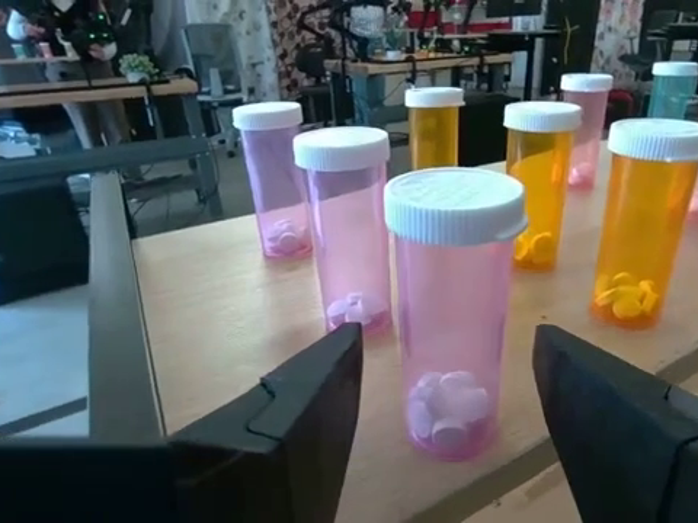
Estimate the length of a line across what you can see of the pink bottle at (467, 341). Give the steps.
Physical size ≈ 6.6 cm
Edges: (451, 168), (478, 453)
Apparent size = √((478 - 451)² + (453 - 168)²) = 286 px
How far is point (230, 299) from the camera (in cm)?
17.5
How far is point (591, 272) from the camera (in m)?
0.183
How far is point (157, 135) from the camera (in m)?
2.567
